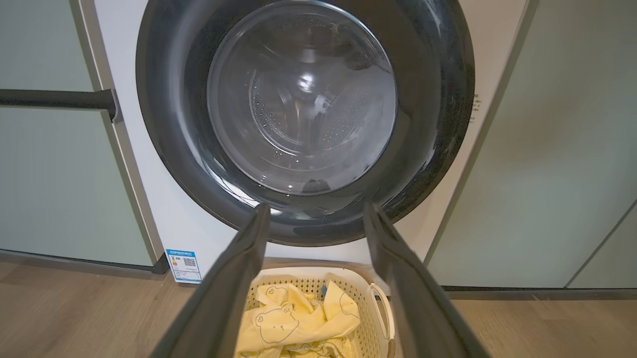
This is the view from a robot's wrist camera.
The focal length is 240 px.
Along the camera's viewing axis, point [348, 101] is 400 mm out.
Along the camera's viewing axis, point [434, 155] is 387 mm out.
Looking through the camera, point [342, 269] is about 565 mm away.
